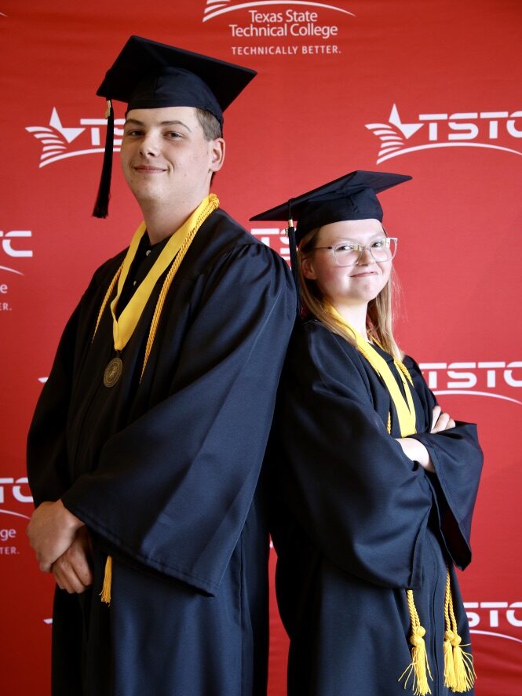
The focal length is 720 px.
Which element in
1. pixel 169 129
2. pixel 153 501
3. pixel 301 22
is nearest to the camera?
pixel 153 501

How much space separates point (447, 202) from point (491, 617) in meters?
1.80

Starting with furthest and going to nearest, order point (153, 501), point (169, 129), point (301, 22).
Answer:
1. point (301, 22)
2. point (169, 129)
3. point (153, 501)

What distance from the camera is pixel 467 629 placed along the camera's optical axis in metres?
2.09

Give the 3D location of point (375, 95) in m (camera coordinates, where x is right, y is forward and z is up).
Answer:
(0.48, 3.01, 1.06)

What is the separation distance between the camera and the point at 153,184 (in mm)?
1822

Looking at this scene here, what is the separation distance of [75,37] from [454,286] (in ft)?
6.16

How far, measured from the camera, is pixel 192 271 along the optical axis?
5.73ft

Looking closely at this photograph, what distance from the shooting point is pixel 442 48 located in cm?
300

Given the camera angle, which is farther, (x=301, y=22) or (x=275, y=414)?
(x=301, y=22)

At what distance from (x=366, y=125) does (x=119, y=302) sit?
1.59 m

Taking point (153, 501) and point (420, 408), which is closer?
point (153, 501)

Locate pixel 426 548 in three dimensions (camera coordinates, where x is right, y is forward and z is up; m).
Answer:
(0.44, 1.89, -0.53)

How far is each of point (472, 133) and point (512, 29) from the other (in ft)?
1.50

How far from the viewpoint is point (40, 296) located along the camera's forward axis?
9.81 ft

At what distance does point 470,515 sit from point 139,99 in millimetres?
1430

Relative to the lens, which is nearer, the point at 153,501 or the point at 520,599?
the point at 153,501

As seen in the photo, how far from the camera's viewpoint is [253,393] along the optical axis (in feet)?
5.45

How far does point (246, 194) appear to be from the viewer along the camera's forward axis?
3.02 metres

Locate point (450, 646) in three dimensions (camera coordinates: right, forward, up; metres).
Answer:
(0.52, 1.97, -0.83)

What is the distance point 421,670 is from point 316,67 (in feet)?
7.63

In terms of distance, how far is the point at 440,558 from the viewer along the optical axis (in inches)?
76.9

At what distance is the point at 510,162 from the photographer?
3.02 meters
